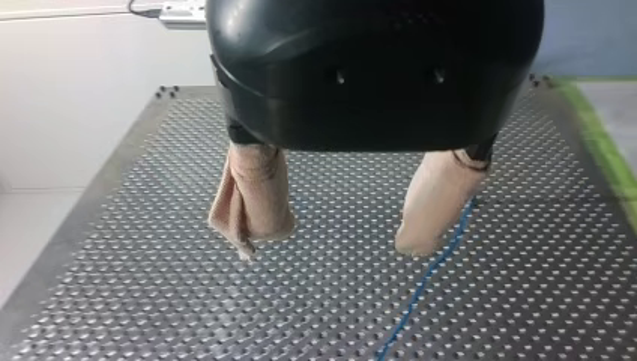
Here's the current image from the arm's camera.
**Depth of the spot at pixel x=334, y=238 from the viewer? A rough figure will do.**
607 mm.

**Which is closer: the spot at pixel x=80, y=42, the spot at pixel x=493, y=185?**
The spot at pixel x=493, y=185.

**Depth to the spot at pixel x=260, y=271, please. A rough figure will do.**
571 mm.

